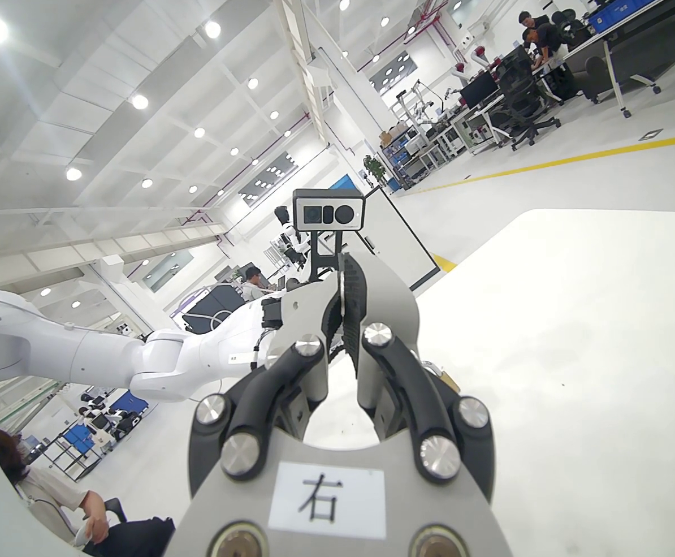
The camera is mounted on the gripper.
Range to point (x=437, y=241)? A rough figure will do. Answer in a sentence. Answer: Seen from the camera, point (x=437, y=241) lies at a depth of 307 cm.
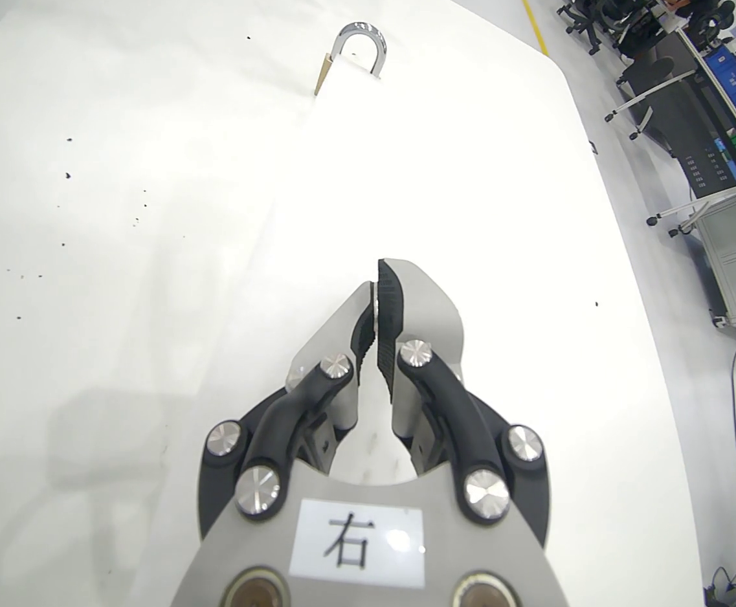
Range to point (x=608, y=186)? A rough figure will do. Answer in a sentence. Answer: Seen from the camera, point (x=608, y=186) lies at a depth of 204 cm.
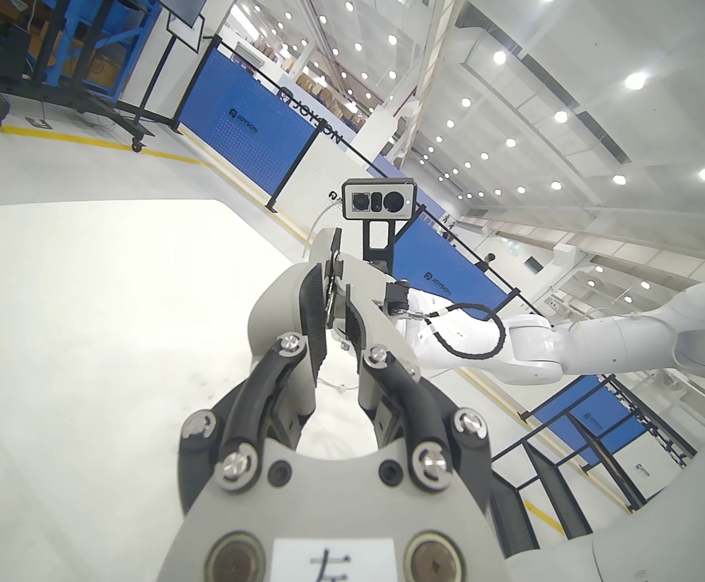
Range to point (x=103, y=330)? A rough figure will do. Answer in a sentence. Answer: Seen from the camera, point (x=103, y=330) lies at a depth of 26 cm.
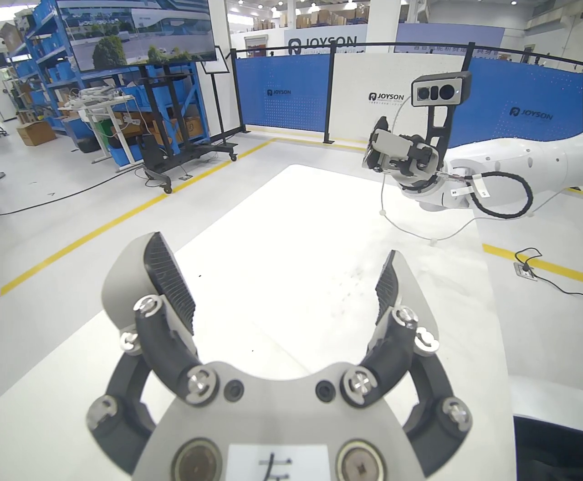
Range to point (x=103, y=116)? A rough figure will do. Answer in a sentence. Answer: Seen from the camera, point (x=103, y=116) lies at a depth of 261 cm.
